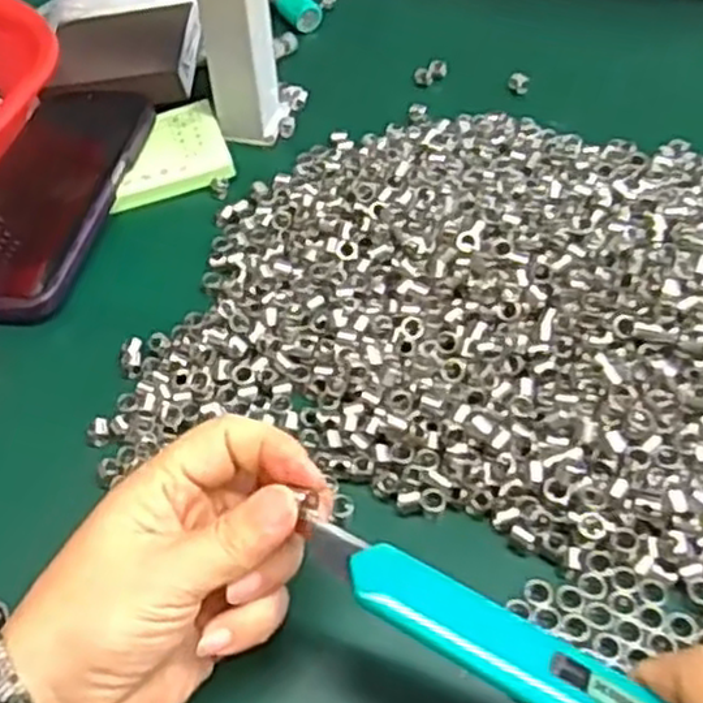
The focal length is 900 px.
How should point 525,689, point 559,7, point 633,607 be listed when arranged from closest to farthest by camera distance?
1. point 525,689
2. point 633,607
3. point 559,7

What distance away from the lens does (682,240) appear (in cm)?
42.0

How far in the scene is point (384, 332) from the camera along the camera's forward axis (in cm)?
41.9

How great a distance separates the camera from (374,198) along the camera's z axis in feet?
1.524

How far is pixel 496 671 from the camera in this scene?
0.878ft

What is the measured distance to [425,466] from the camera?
14.98 inches

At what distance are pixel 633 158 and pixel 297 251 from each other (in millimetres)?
190

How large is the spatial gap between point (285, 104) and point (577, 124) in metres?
0.175

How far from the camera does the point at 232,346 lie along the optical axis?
0.416m

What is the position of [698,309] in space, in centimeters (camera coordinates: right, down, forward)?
(14.5, -1.8, 39.3)

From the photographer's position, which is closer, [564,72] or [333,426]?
[333,426]

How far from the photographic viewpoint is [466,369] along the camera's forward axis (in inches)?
15.85

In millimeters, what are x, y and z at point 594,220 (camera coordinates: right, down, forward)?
(116, -63, 441)

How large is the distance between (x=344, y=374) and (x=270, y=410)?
0.037 m

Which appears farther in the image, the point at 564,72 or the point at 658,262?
the point at 564,72

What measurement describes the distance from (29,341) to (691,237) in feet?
1.069

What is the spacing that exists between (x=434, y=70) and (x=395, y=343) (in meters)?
0.232

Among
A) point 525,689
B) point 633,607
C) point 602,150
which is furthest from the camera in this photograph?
point 602,150

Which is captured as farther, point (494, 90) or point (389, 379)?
point (494, 90)

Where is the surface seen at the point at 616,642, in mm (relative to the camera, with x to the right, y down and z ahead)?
(92, 101, 332)

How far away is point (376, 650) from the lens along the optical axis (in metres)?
0.341

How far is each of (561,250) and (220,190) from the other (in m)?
0.194

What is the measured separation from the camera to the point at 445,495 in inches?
14.63
